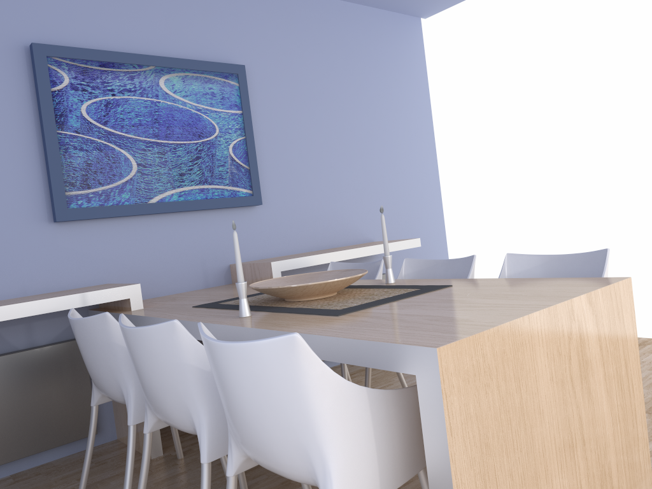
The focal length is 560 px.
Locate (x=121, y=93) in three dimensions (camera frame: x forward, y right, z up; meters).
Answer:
(3.10, -1.12, 0.83)

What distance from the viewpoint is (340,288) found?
7.34 ft

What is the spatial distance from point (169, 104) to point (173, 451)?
191 centimetres

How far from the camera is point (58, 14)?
9.78 ft

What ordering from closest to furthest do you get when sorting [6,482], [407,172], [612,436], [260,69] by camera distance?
[612,436] < [6,482] < [260,69] < [407,172]

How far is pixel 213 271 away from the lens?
348 cm

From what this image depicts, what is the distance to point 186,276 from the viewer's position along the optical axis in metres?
3.36

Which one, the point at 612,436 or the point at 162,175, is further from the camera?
the point at 162,175

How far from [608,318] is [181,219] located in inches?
94.8

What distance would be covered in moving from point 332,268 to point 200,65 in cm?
146

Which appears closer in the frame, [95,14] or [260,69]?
[95,14]

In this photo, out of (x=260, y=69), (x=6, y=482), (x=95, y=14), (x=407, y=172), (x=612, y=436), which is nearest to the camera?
(x=612, y=436)

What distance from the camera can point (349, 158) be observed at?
426cm

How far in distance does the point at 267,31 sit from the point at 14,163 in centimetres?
186

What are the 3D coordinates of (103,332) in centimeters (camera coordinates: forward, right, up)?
(208, -82, -32)

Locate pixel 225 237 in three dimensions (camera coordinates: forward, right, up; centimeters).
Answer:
(354, -63, 4)

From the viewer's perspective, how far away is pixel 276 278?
252cm

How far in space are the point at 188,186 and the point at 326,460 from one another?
2.40m

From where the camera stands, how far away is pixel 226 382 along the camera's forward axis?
1.33 meters

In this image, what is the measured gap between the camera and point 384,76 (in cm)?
456

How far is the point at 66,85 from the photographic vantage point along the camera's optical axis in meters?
2.92

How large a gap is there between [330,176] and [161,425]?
2.50 m

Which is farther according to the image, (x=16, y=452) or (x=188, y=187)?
(x=188, y=187)
